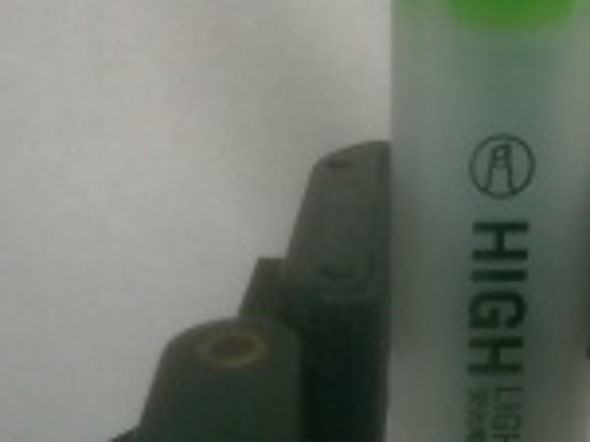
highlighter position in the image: 502,76
